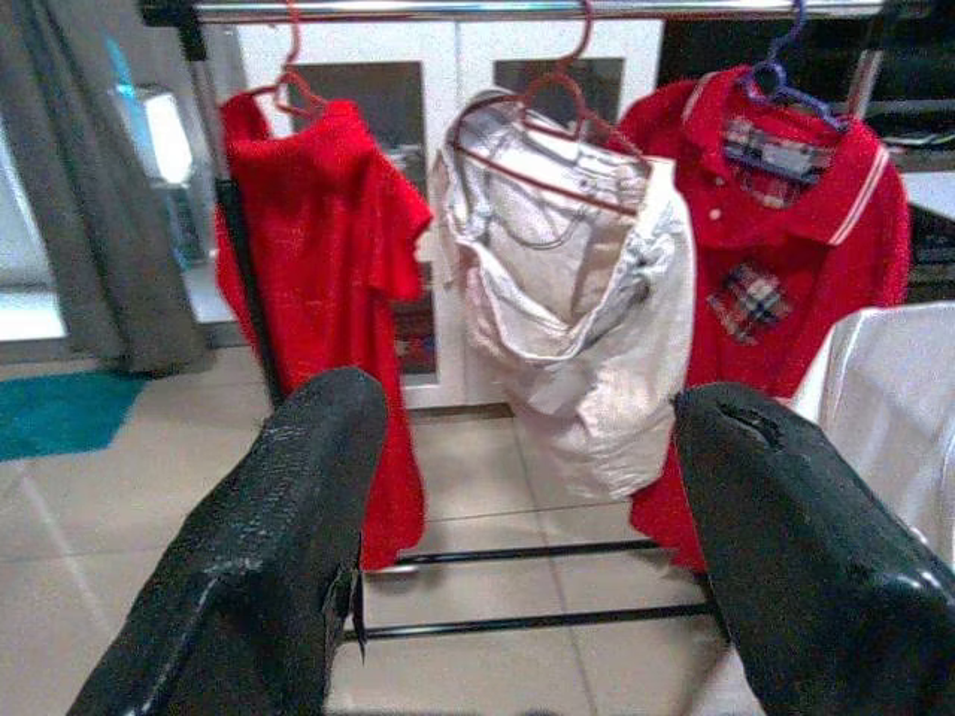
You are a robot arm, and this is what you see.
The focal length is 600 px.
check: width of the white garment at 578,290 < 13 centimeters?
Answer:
No.
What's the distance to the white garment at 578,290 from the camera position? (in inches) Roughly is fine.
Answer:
Maybe 28 inches.
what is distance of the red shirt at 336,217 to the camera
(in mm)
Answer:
About 618 millimeters from the camera.
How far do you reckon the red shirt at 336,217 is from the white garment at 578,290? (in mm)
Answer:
About 290 millimeters, straight-line.
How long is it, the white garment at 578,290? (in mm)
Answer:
It comes to about 478 millimeters.
